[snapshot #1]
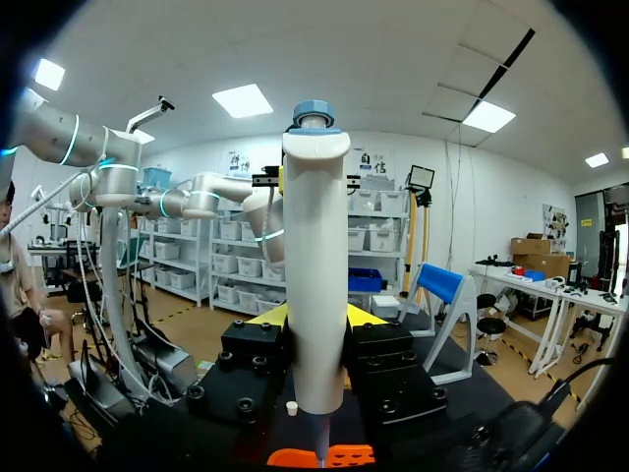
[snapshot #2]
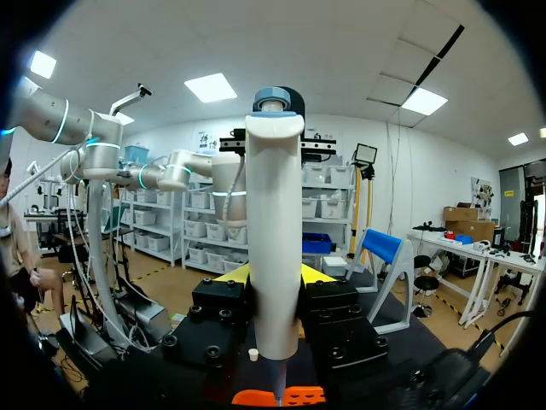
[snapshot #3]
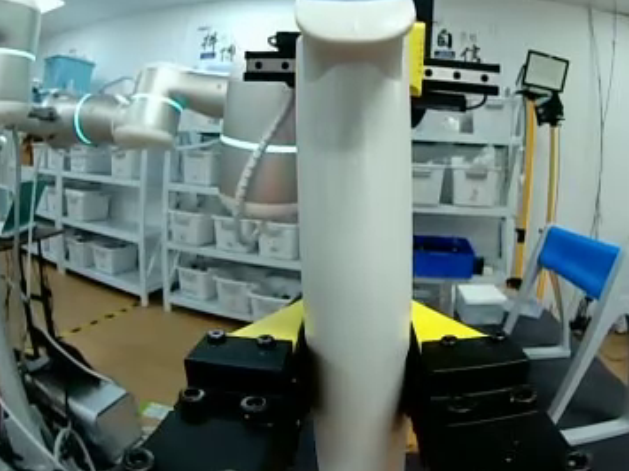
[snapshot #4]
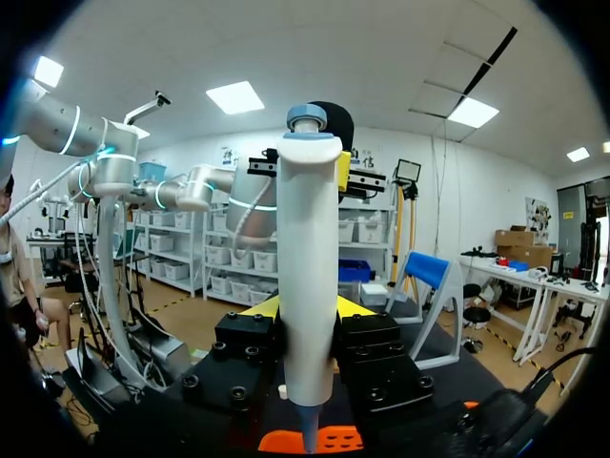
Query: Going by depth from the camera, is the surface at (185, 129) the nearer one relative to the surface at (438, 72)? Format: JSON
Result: {"value": false}
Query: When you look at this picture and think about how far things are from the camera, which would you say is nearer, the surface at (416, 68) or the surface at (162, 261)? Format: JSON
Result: {"value": "surface at (416, 68)"}
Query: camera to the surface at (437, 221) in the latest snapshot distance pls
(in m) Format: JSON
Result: {"value_m": 2.49}
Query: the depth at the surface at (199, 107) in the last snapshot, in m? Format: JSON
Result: {"value_m": 2.16}
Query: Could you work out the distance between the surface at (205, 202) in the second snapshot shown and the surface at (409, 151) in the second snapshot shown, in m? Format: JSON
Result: {"value_m": 3.48}
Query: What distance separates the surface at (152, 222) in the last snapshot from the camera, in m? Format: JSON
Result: {"value_m": 2.71}
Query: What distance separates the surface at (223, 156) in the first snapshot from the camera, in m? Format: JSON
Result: {"value_m": 3.04}
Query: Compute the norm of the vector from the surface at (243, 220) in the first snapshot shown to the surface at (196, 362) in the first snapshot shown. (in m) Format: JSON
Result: {"value_m": 2.05}
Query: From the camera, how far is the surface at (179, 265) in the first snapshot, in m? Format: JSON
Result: {"value_m": 2.49}
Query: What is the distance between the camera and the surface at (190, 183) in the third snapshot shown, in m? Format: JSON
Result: {"value_m": 2.58}
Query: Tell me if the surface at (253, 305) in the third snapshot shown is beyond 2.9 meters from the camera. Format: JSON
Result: {"value": false}
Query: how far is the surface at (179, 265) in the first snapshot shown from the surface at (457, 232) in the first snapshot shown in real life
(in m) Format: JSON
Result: {"value_m": 4.03}
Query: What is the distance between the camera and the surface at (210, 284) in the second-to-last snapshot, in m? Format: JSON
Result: {"value_m": 2.66}
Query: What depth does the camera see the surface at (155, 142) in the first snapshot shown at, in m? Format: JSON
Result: {"value_m": 2.79}
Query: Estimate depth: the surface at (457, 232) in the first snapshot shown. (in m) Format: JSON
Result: {"value_m": 2.48}
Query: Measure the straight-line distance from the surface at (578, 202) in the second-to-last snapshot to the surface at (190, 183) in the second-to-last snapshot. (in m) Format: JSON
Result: {"value_m": 2.87}
